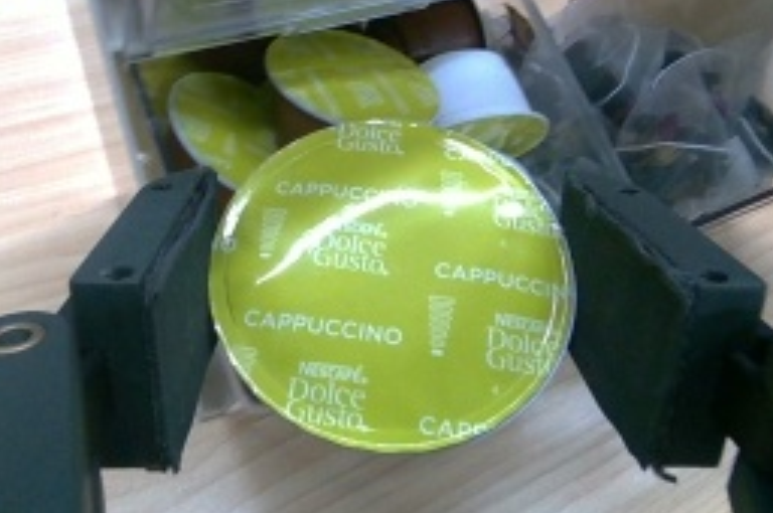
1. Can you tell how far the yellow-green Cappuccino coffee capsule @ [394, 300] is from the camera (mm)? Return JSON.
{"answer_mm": 88}
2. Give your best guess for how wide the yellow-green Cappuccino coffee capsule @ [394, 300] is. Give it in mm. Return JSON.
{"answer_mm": 50}
